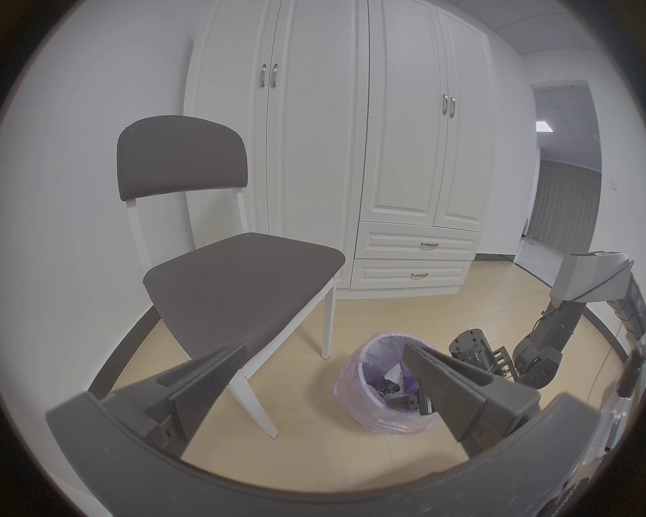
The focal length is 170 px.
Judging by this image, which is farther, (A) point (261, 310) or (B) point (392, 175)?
(B) point (392, 175)

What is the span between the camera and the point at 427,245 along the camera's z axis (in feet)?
2.69

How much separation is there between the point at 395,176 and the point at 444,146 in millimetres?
304

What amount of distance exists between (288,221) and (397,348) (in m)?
0.63

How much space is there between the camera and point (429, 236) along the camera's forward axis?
0.80 m

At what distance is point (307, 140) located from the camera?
60.4 cm

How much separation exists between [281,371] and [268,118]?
956 mm

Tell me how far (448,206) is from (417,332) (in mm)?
644

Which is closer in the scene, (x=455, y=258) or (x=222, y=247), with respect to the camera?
(x=222, y=247)

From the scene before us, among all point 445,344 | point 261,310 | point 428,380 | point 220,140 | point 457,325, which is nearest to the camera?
point 428,380

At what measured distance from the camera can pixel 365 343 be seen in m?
0.42

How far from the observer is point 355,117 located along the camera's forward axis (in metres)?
0.57

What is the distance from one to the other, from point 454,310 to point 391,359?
2.375 ft

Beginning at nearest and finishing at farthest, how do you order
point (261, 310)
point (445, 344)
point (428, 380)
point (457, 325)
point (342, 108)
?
point (428, 380) < point (261, 310) < point (342, 108) < point (445, 344) < point (457, 325)

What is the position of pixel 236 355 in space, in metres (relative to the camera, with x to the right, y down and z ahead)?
(-0.048, 0.054, 0.084)

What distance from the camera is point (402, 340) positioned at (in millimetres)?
438

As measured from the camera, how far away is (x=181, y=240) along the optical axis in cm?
86.7

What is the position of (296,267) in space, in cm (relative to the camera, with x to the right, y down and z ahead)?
(-5.3, 1.6, 35.1)

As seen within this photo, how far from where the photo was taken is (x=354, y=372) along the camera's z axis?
13.64 inches

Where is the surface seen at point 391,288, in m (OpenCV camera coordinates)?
(0.394, 0.168, 0.944)

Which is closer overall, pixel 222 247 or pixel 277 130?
pixel 222 247

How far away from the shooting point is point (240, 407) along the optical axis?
411 millimetres

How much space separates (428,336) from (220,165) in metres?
1.06
